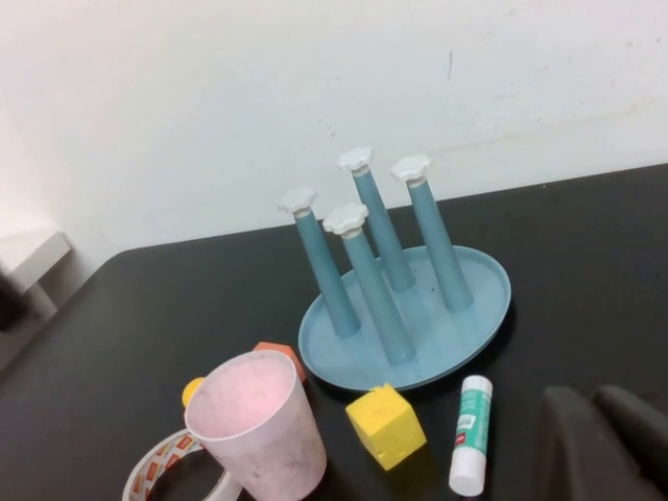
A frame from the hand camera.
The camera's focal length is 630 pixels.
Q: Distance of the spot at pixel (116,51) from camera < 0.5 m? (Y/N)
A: N
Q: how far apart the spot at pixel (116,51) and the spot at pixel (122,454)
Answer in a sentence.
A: It comes to 0.399 m.
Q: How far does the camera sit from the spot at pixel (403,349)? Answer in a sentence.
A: The depth is 0.446 m.
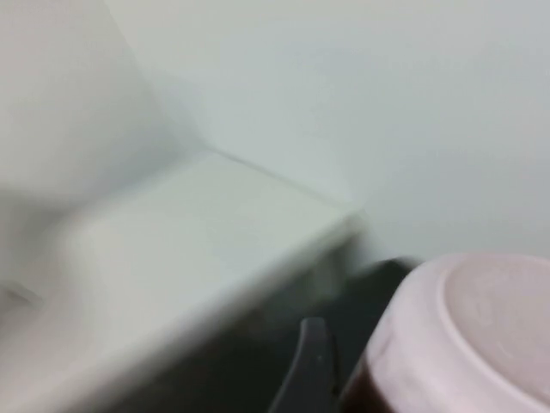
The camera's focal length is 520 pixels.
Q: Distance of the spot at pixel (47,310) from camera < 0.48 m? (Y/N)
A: N
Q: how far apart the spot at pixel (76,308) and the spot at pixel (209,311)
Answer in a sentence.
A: It comes to 0.246 m.
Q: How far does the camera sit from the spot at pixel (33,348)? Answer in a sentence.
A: The depth is 0.759 m.
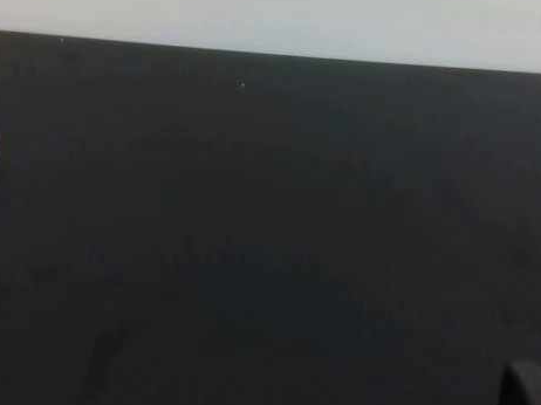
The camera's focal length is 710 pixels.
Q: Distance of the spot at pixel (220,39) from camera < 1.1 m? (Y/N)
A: Y
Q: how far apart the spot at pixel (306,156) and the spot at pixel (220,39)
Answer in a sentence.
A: It comes to 0.152 m.
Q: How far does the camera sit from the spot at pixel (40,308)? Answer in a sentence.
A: The depth is 0.342 m.
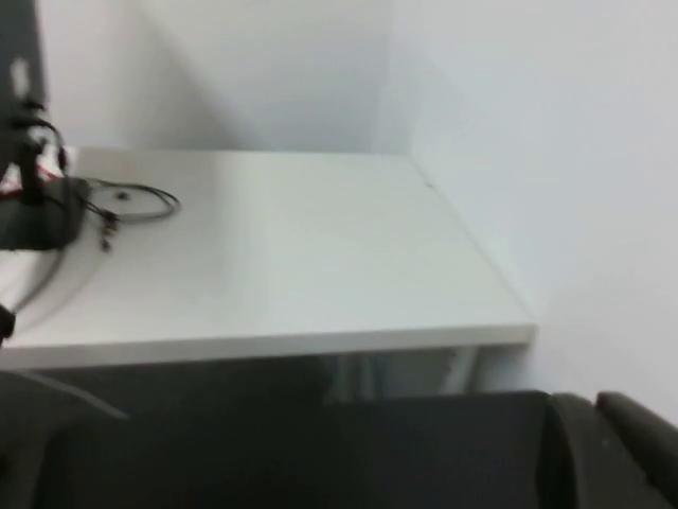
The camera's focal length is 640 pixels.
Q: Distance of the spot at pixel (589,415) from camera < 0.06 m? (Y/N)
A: N
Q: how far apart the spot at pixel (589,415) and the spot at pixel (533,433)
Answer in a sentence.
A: It comes to 0.647 m.
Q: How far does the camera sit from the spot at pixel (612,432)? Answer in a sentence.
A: The depth is 0.097 m.
